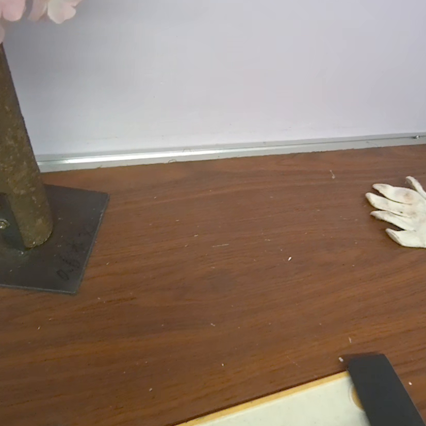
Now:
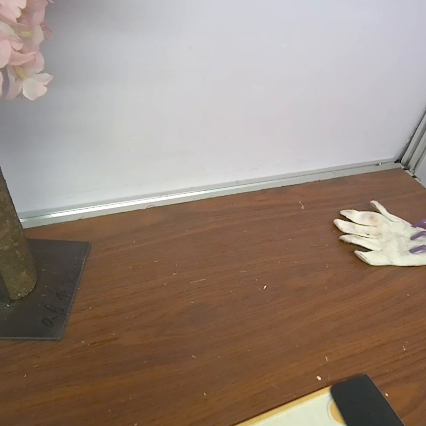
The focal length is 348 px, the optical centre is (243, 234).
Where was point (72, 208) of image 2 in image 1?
[91, 155]
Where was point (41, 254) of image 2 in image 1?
[58, 202]
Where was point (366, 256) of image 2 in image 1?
[398, 235]
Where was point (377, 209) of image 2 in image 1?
[413, 186]
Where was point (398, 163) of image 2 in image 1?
out of view
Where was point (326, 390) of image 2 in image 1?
[347, 373]
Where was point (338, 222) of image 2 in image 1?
[370, 196]
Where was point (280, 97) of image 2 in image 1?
[322, 53]
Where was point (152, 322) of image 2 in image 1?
[171, 284]
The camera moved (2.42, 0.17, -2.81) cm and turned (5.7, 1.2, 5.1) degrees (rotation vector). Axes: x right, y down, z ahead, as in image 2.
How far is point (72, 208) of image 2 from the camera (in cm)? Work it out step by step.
Same point in image 1: (91, 155)
Lens distortion: small, but non-square pixels can throw off triangulation
Depth ≈ 51.5 cm
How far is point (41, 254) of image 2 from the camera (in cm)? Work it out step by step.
Same point in image 1: (58, 202)
Lens distortion: small
Corrected for the turn = (58, 202) rotated by (-5.7, -1.2, -5.1) degrees = (48, 254)
Parallax in x = 48 - 41 = 7 px, too small to triangulate
Depth ≈ 44.0 cm
